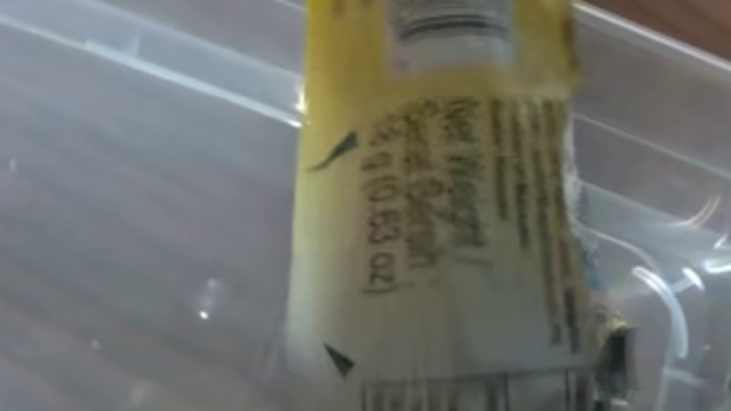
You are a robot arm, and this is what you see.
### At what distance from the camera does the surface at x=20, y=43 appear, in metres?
0.220

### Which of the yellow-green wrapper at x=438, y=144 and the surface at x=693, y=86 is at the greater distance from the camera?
surface at x=693, y=86

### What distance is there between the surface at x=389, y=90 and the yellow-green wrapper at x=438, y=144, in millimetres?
9

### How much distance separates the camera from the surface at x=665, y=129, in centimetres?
23.2

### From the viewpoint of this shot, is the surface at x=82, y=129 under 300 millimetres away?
yes

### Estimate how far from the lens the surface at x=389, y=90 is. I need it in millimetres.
83

